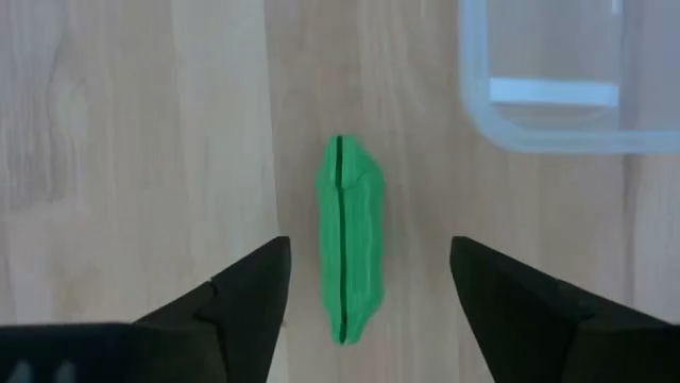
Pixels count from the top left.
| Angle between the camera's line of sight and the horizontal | 88 degrees |
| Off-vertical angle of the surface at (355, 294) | 85 degrees |
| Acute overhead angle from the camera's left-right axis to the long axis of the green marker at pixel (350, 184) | 90 degrees |
